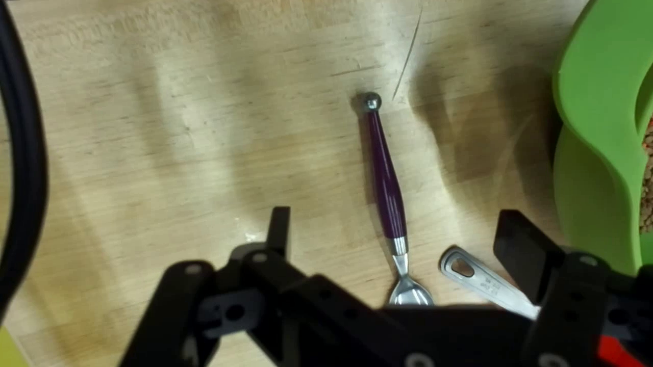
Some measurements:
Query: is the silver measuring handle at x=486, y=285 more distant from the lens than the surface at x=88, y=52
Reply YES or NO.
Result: YES
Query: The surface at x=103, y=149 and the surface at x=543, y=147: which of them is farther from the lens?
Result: The surface at x=543, y=147, I'd say.
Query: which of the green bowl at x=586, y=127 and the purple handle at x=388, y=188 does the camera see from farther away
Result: That's the purple handle.
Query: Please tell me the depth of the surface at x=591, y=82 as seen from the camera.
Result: Somewhere near 14.4 cm.
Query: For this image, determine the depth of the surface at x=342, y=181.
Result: Depth: 22.0 cm.
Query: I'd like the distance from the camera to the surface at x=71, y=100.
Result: Close to 18.8 cm.
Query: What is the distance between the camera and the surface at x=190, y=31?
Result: The camera is 19.0 cm from the surface at x=190, y=31.
